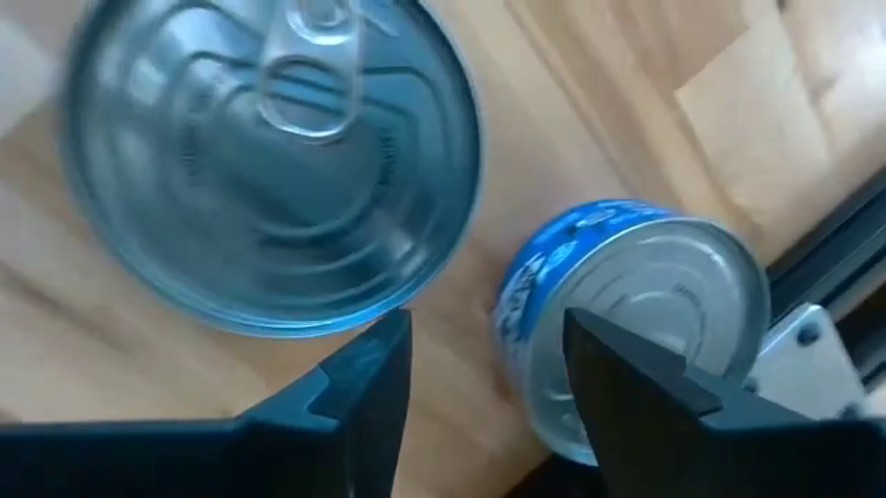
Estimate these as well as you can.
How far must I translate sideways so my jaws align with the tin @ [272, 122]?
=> That's 5.9 centimeters to the left.
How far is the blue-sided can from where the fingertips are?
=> 4.8 centimeters, roughly.
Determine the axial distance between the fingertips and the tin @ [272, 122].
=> Close to 3.0 centimeters.
